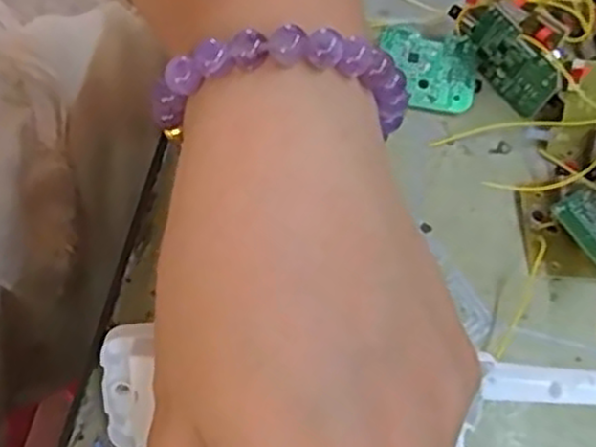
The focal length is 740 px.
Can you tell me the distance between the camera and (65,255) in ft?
1.271

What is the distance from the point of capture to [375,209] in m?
0.174

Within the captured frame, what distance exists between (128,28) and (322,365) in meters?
0.374

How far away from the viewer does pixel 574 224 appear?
30.0cm

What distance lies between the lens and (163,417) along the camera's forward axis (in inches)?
7.11

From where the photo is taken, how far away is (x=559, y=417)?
0.273 metres

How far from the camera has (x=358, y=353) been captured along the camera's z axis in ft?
0.529

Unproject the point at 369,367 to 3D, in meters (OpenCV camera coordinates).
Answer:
(0.014, 0.031, 0.162)

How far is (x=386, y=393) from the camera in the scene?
0.164m

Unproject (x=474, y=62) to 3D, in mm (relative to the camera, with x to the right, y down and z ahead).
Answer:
(73, -69, 345)

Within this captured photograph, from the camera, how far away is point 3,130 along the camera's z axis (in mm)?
374

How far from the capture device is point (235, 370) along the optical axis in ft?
0.505

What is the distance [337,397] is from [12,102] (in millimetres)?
300

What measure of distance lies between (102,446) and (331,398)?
110 mm

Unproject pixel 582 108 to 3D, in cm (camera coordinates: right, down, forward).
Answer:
(11.2, -4.6, 33.0)
